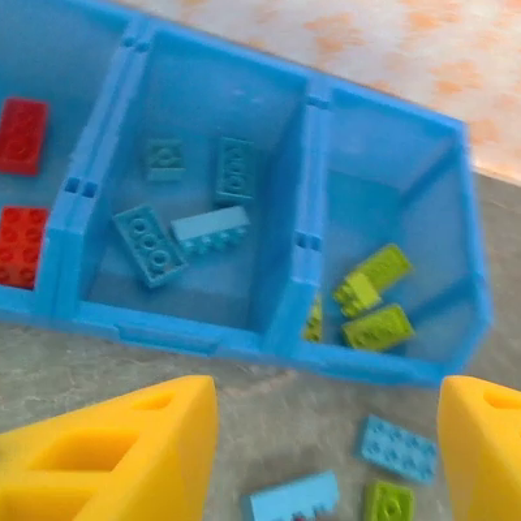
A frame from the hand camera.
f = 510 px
Robot, how far are your fingertips from the light blue brick seen at (220, 228)? I need it in cm.
Answer:
roughly 34.6 cm
gap between jaw tips and the red studded plastic brick seen at (18, 142)? I need it in cm.
Answer:
roughly 41.2 cm
